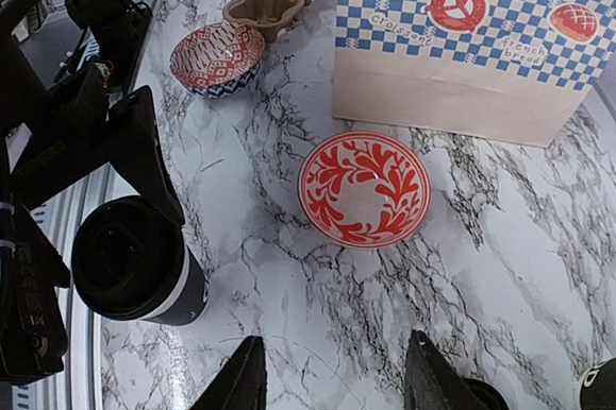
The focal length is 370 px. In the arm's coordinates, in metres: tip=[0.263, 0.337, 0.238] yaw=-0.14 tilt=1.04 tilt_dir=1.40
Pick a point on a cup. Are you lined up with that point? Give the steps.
Cup: at (135, 268)
Where the gripper would land if it went straight down: (321, 371)
Error right in the picture ~ -0.114 m
Error up in the picture ~ 0.049 m
Picture right, in the arm's axes = (cos(yaw), sin(yaw)) = (cos(-0.14), sin(-0.14)) = (0.990, -0.140)
Picture up, in the arm's axes = (-sin(yaw), cos(yaw)) = (0.140, 0.990)
Move = error right * picture right + error up * picture up = -0.114 * (0.990, -0.140) + 0.049 * (0.140, 0.990) = (-0.106, 0.064) m
Goal = tip + move = (0.263, 0.337) + (-0.106, 0.064) = (0.157, 0.401) m
Distance to move = sqrt((-0.106)**2 + 0.064**2) = 0.124 m
Lined up (within 0.02 m)? 0.124 >= 0.02, so no
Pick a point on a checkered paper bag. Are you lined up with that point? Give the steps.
Checkered paper bag: at (481, 23)
Where the gripper would land if it went straight down: (321, 371)
Error right in the picture ~ 0.140 m
Error up in the picture ~ 0.262 m
Picture right, in the arm's axes = (cos(yaw), sin(yaw)) = (cos(-0.14), sin(-0.14)) = (0.990, -0.140)
Picture up, in the arm's axes = (-sin(yaw), cos(yaw)) = (0.140, 0.990)
Move = error right * picture right + error up * picture up = 0.140 * (0.990, -0.140) + 0.262 * (0.140, 0.990) = (0.175, 0.240) m
Goal = tip + move = (0.263, 0.337) + (0.175, 0.240) = (0.438, 0.577) m
Distance to move = sqrt(0.175**2 + 0.240**2) = 0.297 m
Lined up (within 0.02 m)? 0.297 >= 0.02, so no
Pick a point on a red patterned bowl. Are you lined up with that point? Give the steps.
Red patterned bowl: at (363, 183)
Where the gripper would land if it went straight down: (321, 371)
Error right in the picture ~ 0.041 m
Error up in the picture ~ 0.177 m
Picture right, in the arm's axes = (cos(yaw), sin(yaw)) = (cos(-0.14), sin(-0.14)) = (0.990, -0.140)
Picture up, in the arm's axes = (-sin(yaw), cos(yaw)) = (0.140, 0.990)
Move = error right * picture right + error up * picture up = 0.041 * (0.990, -0.140) + 0.177 * (0.140, 0.990) = (0.065, 0.169) m
Goal = tip + move = (0.263, 0.337) + (0.065, 0.169) = (0.328, 0.506) m
Distance to move = sqrt(0.065**2 + 0.169**2) = 0.181 m
Lined up (within 0.02 m)? 0.181 >= 0.02, so no
